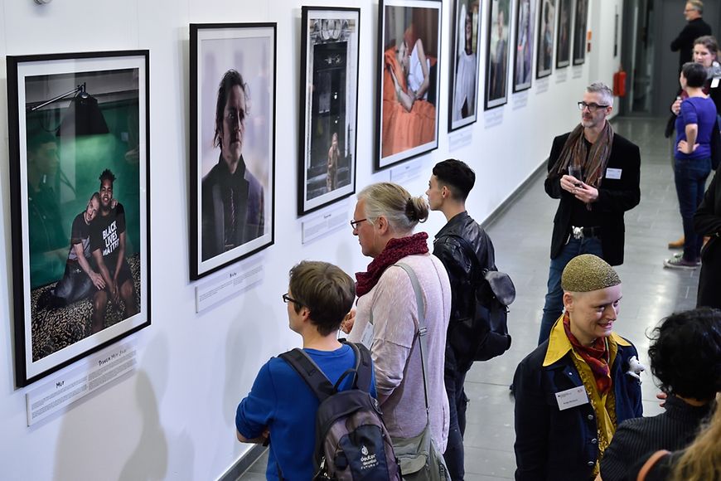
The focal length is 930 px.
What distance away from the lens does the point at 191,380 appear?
4.91 m

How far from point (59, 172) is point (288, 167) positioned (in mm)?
2425

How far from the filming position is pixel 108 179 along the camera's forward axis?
3.92 metres

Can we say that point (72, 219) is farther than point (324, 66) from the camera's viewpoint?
No

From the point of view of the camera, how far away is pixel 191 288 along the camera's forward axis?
4.82m

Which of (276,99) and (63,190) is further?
(276,99)

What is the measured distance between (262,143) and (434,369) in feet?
6.50

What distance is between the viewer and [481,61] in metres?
11.3

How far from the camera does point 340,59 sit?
6453 millimetres

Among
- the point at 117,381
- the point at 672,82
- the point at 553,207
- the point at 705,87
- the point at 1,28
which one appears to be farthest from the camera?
the point at 672,82

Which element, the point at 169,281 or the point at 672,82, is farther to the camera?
the point at 672,82

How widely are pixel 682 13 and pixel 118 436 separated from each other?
84.0ft

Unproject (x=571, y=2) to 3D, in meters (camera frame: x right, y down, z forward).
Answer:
(4.05, -4.56, 17.83)

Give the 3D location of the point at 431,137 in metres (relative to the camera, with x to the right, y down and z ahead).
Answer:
(0.69, -1.01, 9.05)

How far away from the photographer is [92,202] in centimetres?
382

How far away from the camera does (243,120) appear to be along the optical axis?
5137mm

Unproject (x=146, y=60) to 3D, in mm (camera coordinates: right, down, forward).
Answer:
(-945, -795, 4098)

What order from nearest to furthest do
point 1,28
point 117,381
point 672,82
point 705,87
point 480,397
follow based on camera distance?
1. point 1,28
2. point 117,381
3. point 480,397
4. point 705,87
5. point 672,82

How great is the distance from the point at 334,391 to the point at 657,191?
44.6 ft

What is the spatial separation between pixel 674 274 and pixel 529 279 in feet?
5.76

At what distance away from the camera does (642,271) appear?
10.8 m

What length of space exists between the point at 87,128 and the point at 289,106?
7.27 ft

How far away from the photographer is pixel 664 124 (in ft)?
81.9
